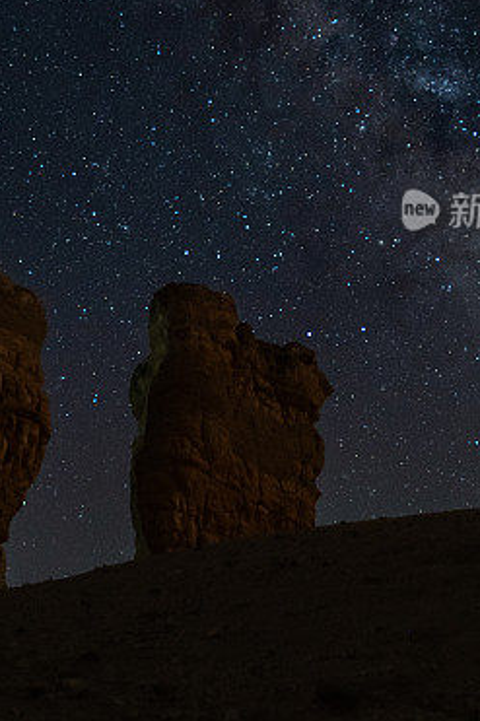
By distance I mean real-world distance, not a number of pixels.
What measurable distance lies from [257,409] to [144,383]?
12.0 feet

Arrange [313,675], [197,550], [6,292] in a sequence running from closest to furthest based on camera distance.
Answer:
[313,675] → [197,550] → [6,292]

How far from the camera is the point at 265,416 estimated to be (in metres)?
30.4

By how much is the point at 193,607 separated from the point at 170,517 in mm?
14865

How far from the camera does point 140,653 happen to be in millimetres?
10493

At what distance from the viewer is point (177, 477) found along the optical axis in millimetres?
27935

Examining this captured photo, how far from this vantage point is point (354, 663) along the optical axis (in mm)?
9531

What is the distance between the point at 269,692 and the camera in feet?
28.9

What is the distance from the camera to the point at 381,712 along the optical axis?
26.5 ft

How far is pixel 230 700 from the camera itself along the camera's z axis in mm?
8612

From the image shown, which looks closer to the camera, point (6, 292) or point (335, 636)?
point (335, 636)

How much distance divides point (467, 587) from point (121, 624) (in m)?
4.18

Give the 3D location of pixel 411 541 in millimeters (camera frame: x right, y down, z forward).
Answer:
(2617, 2732, 15290)

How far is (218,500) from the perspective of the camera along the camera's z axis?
28.5m

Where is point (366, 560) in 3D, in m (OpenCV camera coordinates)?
(1.80, 2.84, 14.32)

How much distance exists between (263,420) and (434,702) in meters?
22.1

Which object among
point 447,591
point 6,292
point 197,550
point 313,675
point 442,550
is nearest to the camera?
point 313,675

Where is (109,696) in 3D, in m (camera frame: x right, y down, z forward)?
(-1.16, 2.91, 8.77)

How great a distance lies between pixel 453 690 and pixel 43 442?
780 inches

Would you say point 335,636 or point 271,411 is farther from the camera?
point 271,411

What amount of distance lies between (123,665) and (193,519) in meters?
17.9

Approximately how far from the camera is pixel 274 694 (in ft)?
28.7
